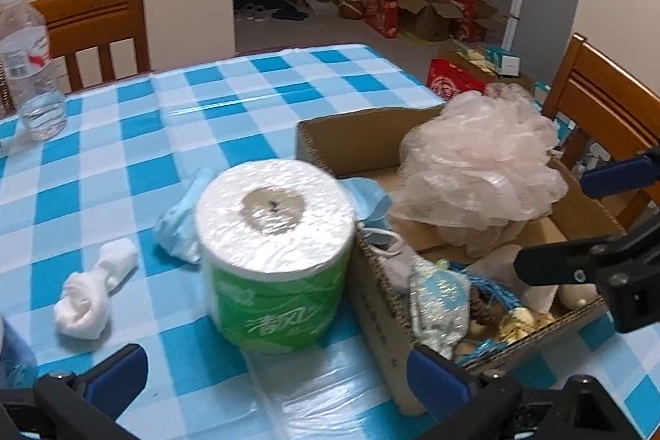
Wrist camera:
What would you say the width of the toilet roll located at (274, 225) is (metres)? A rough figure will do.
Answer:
0.1 metres
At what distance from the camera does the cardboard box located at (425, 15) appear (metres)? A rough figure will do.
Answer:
2.7 metres
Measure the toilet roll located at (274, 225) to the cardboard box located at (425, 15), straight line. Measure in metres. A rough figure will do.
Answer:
3.2 metres
